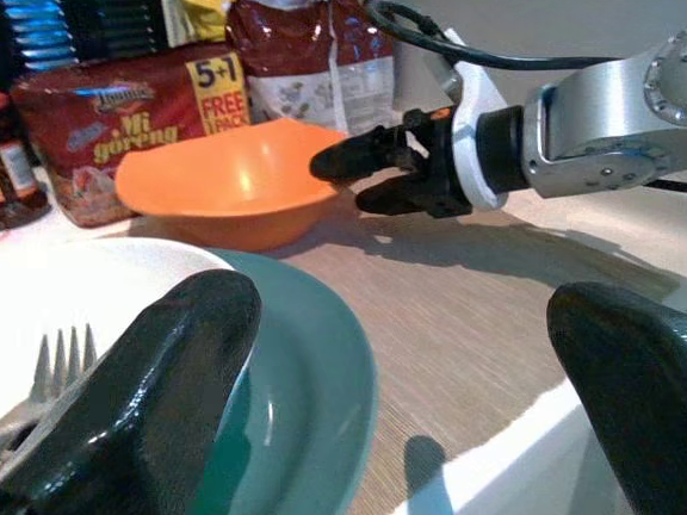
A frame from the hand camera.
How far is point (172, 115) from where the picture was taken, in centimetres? 42.3 centimetres
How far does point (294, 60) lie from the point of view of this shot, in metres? 0.451 metres
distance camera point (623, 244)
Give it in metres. 0.340 metres
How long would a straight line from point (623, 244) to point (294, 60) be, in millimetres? 323 millimetres
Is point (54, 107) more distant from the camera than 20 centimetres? yes
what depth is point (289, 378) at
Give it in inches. 8.6 inches
